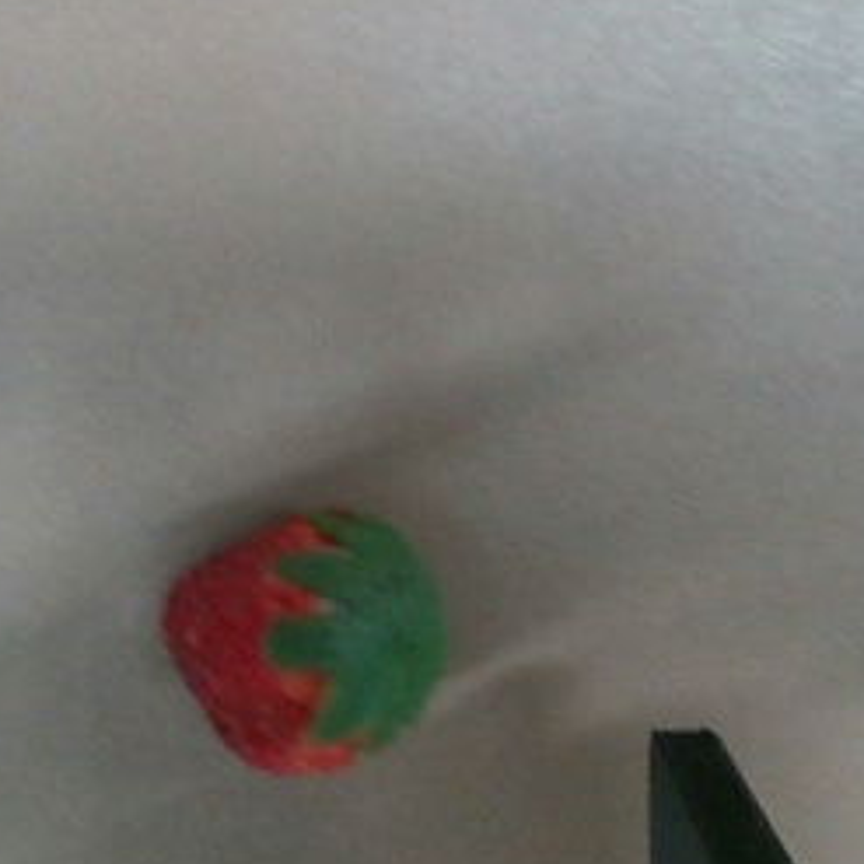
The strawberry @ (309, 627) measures 3 centimetres across.
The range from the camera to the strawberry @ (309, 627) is 16 centimetres.
